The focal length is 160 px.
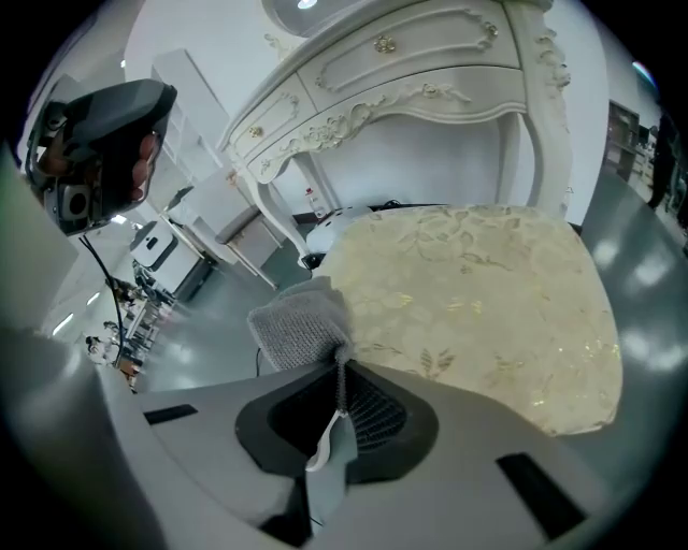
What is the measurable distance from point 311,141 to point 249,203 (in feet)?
2.872

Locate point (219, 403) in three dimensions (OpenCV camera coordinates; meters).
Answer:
(-0.051, 0.051, 0.045)

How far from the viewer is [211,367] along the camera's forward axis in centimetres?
73.7

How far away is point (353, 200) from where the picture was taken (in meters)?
0.930

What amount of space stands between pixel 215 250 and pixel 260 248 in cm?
87.8

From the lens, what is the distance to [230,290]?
3.900 ft

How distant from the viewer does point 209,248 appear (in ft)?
4.919

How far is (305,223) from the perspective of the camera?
1.333 metres

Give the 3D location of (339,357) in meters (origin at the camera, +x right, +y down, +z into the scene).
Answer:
(-0.005, 0.055, 0.104)

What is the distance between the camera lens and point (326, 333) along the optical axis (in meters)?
0.107

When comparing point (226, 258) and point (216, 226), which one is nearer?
point (216, 226)

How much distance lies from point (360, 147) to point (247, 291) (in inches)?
44.87

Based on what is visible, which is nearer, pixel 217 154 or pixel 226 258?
pixel 217 154

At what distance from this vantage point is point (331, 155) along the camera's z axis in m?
0.748

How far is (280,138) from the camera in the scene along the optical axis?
347mm

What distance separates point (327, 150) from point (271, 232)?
72.0cm

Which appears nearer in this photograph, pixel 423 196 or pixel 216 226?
pixel 423 196
